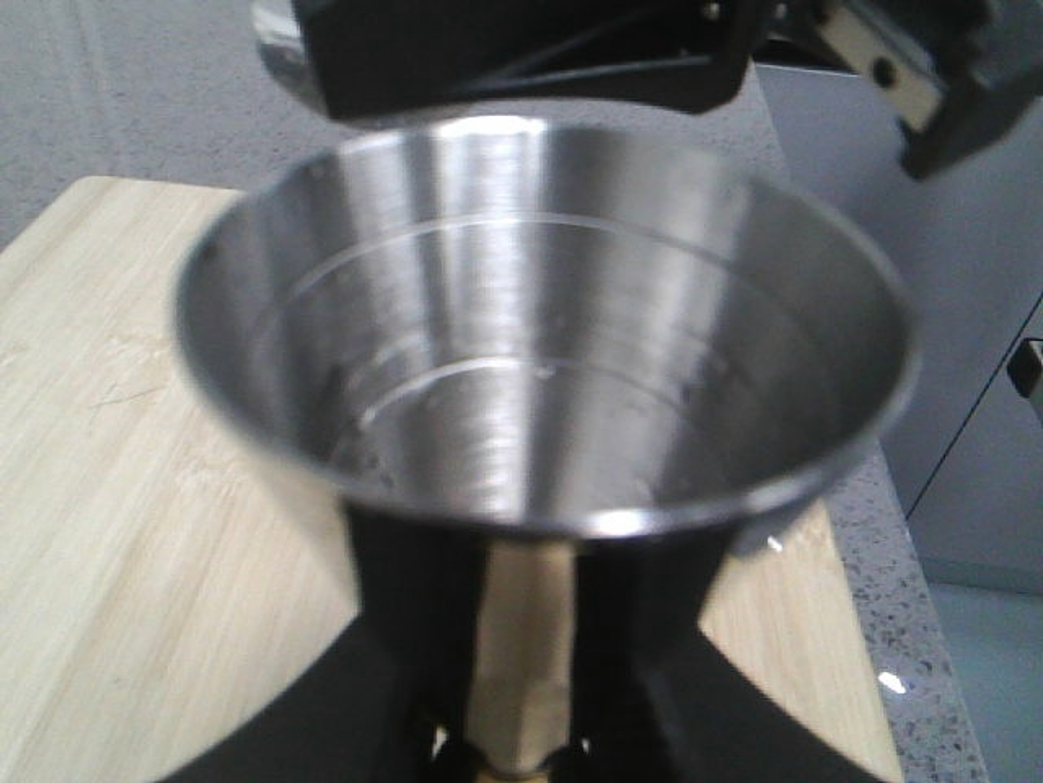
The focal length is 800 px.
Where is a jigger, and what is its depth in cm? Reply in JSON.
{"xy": [538, 366], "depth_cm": 12.5}
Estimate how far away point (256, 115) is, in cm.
43.4
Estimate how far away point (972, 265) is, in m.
0.82
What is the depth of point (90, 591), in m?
0.19
